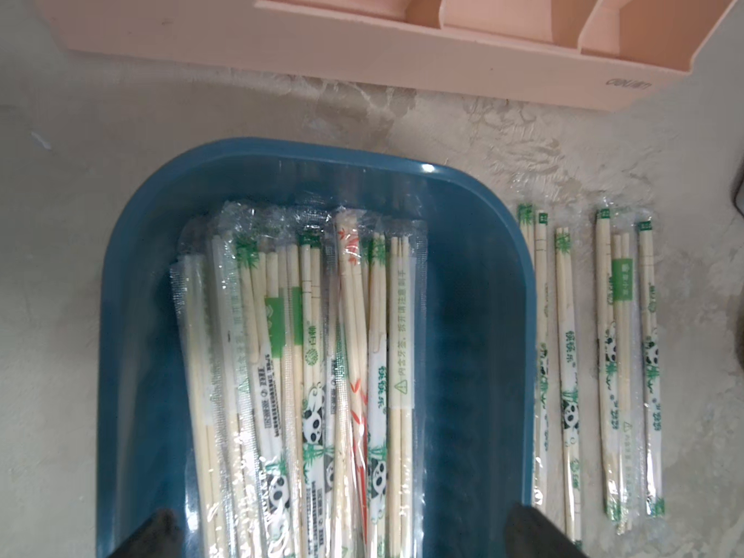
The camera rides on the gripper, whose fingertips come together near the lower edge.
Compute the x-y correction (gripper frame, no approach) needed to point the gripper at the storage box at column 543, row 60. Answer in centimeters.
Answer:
Right 9.5 centimeters; up 11.3 centimeters.
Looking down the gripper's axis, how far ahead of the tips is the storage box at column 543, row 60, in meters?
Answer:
0.153 meters.
